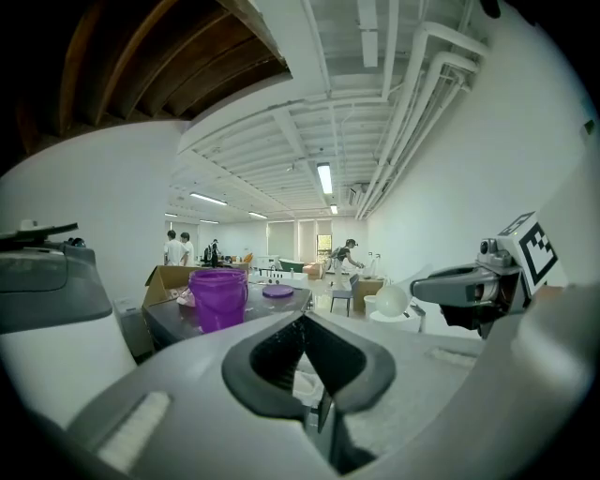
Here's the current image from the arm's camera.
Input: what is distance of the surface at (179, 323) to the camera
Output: Close to 0.32 metres.
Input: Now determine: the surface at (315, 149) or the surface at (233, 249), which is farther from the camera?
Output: The surface at (233, 249) is farther.
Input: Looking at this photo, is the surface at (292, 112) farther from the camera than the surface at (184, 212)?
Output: No
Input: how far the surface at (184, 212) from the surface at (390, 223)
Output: About 6.06 metres.
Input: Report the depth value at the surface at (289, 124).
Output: 1.33 metres, roughly.
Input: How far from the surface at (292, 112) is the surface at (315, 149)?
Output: They're about 0.79 metres apart.
